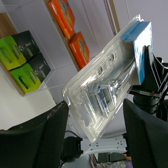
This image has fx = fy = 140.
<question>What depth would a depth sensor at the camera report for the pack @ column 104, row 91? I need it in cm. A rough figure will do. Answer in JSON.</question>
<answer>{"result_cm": 17}</answer>
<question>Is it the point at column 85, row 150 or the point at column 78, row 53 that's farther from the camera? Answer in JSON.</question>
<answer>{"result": "point at column 85, row 150"}</answer>
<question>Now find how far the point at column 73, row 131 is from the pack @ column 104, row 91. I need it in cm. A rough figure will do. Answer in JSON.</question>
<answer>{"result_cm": 77}</answer>
